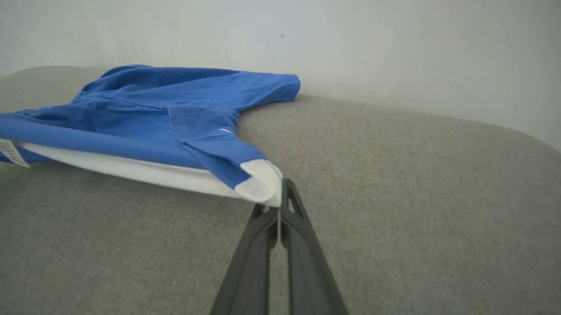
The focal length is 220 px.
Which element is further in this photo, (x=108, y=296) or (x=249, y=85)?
(x=249, y=85)

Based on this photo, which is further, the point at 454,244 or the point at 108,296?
the point at 454,244

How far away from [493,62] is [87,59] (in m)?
0.932

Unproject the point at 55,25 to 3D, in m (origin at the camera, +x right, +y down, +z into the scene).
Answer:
(-0.588, -0.345, 0.519)

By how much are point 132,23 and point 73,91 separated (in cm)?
20.8

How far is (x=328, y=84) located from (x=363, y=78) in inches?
2.63

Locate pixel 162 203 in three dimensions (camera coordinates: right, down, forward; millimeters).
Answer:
(-108, 41, 194)

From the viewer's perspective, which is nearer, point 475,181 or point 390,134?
point 475,181

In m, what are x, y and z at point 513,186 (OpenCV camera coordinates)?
(0.242, 0.031, 0.215)

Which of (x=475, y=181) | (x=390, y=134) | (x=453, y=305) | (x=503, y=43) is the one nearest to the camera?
(x=453, y=305)

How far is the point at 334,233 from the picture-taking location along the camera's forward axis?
0.574ft

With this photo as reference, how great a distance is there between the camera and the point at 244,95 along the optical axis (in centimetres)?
30.6

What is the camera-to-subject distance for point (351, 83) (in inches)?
16.69

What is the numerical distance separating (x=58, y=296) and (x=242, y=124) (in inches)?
8.92

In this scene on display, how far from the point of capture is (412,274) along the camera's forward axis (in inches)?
6.08

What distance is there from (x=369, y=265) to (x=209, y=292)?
0.116 metres

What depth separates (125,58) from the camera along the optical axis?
1.773ft

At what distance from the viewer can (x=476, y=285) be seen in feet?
0.488

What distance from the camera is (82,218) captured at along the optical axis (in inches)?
7.25

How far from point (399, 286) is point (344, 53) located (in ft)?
1.200

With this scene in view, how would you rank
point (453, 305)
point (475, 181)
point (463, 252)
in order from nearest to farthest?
1. point (453, 305)
2. point (463, 252)
3. point (475, 181)

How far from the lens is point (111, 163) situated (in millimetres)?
148

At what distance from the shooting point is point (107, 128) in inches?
9.37
